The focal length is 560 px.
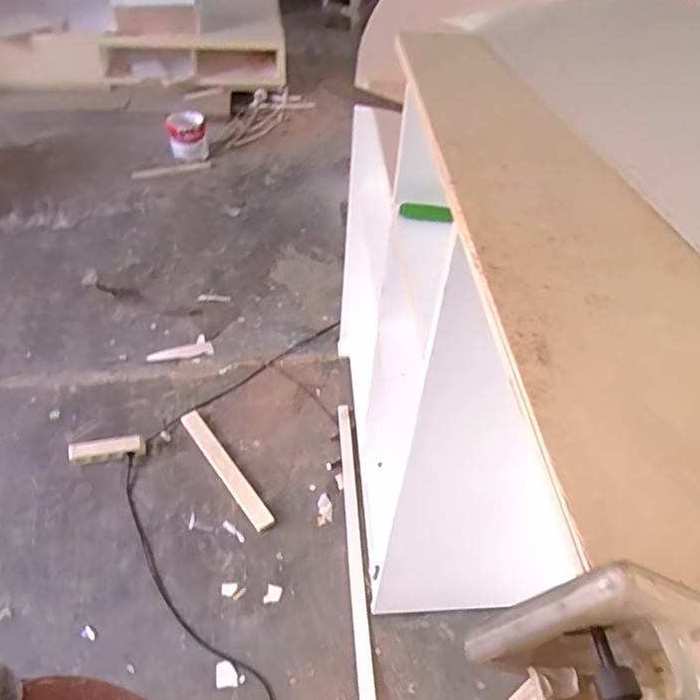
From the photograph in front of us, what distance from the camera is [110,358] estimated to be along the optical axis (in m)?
1.998

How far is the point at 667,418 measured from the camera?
1.138 ft

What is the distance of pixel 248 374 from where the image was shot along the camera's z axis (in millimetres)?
1940

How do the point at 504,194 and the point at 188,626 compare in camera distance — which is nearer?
the point at 504,194

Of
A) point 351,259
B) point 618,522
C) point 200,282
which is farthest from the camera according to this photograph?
point 200,282

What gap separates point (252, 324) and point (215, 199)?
0.972m

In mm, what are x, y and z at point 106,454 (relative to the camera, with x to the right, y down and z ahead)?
(-708, 306, 1643)

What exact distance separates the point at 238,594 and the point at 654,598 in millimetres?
1357

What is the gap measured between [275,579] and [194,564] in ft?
0.731

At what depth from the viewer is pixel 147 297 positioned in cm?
227.6

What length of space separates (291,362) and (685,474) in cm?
174.1

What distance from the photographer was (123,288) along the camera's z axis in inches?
88.90

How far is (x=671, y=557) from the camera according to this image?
279 mm

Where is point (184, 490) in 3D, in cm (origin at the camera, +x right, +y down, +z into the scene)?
(-47.9, 40.8, 162.6)

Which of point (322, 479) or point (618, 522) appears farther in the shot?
point (322, 479)

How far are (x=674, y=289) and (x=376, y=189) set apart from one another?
1.247 meters

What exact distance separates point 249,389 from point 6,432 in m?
0.751

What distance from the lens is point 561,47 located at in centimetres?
134.7

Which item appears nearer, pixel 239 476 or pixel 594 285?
pixel 594 285

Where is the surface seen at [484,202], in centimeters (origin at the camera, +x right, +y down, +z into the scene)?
(12.3, -13.4, 51.7)

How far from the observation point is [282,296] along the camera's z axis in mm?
2299

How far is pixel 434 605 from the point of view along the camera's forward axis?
1358mm

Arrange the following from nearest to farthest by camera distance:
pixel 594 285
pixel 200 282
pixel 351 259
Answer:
pixel 594 285 → pixel 351 259 → pixel 200 282
